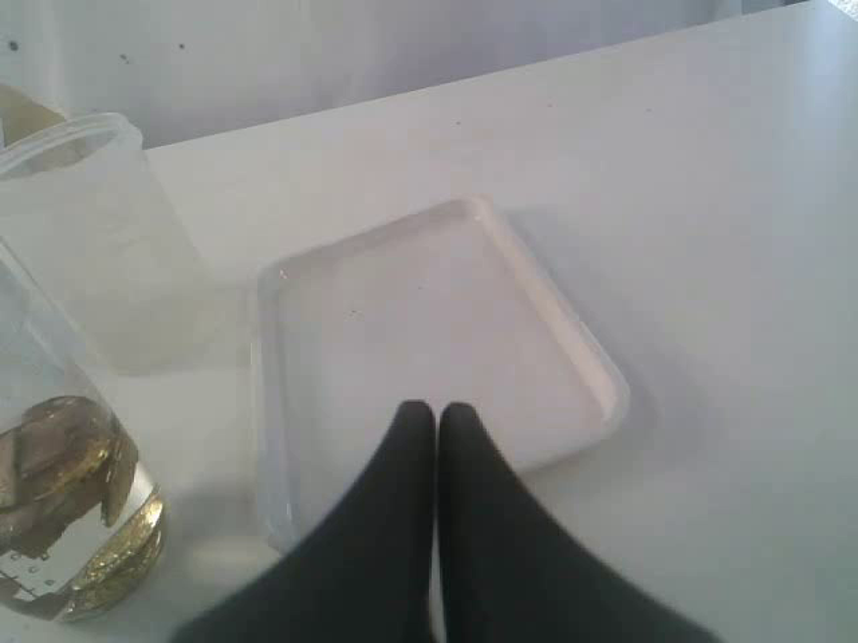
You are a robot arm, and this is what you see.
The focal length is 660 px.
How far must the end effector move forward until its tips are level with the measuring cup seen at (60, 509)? 0.123 m from the fingertips.
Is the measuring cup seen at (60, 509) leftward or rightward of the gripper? Left!
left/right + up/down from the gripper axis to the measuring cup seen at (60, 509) Shift 0.148 m to the left and 0.103 m down.
